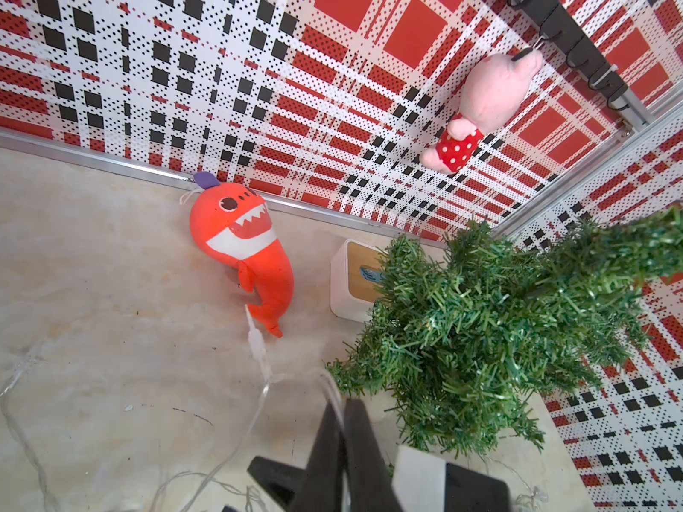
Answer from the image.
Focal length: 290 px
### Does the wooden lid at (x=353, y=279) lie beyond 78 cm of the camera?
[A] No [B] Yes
[A] No

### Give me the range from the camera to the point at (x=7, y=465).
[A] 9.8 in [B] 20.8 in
[A] 9.8 in

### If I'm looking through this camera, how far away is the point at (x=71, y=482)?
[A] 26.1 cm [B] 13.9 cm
[A] 26.1 cm

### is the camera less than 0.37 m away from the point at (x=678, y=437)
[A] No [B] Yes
[A] No

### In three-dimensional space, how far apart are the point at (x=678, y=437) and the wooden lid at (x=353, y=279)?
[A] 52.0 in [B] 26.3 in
[B] 26.3 in

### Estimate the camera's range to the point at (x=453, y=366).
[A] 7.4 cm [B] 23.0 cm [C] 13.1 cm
[B] 23.0 cm

